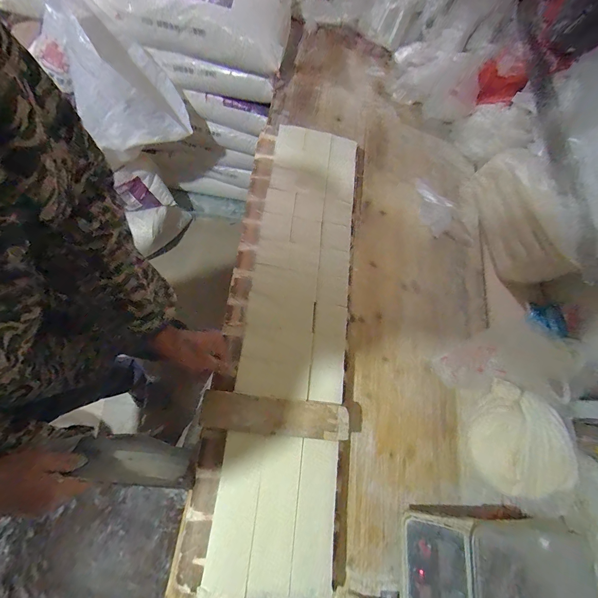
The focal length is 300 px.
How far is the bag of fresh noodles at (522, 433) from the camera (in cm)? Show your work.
Edge pixels: (510, 382), (510, 497)
Real span: about 22.9 cm
Apparent span = 497 - 382 = 115 px
Depth = focal length * real span / apparent span = 300 * 22.9 / 115 = 59.7 cm
